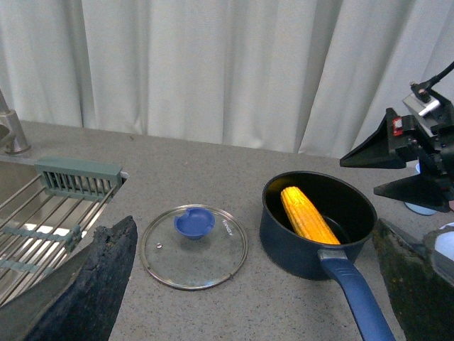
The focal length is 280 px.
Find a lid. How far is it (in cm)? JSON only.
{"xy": [193, 246], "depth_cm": 44.8}
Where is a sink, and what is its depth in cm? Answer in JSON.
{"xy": [42, 227], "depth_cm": 58.5}
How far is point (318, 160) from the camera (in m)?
0.705
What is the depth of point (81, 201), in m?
0.648
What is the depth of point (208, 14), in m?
0.579
